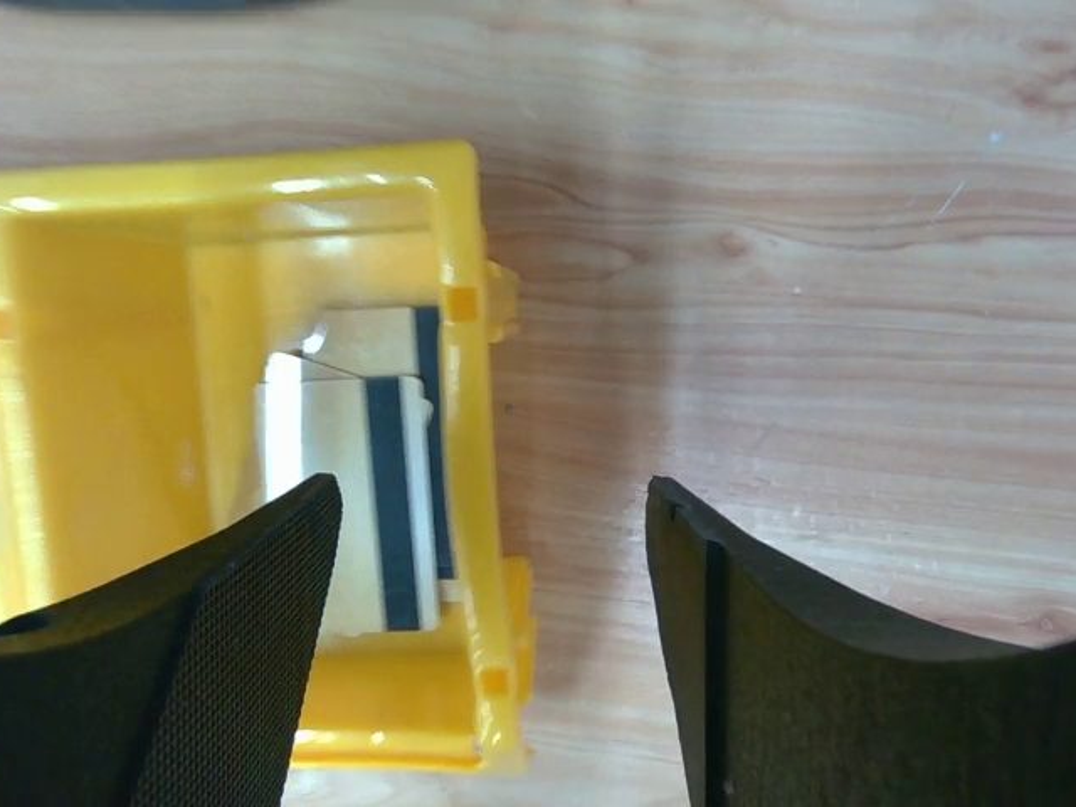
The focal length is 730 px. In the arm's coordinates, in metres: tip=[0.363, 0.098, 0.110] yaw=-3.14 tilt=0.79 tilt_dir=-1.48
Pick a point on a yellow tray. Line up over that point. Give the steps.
Yellow tray: pixel (476, 422)
Where the gripper would land: (500, 481)
Error right in the picture ≈ -0.005 m
Error up in the picture ≈ 0.013 m
Picture right, in the arm's axes = (cos(yaw), sin(yaw)) = (cos(-3.14), sin(-3.14)) = (-1.000, -0.002)
Picture up, in the arm's axes = (-sin(yaw), cos(yaw)) = (0.002, -1.000)
Move = error right × picture right + error up × picture up = -0.005 × (-1.000, -0.002) + 0.013 × (0.002, -1.000) = (0.005, -0.013) m
Target = tip + move = (0.363, 0.098) + (0.005, -0.013) = (0.368, 0.085) m
Length of the move = √(0.005² + (-0.013)²) = 0.014 m
Lined up before the move (within 0.02 m)? 0.014 < 0.02, so yes
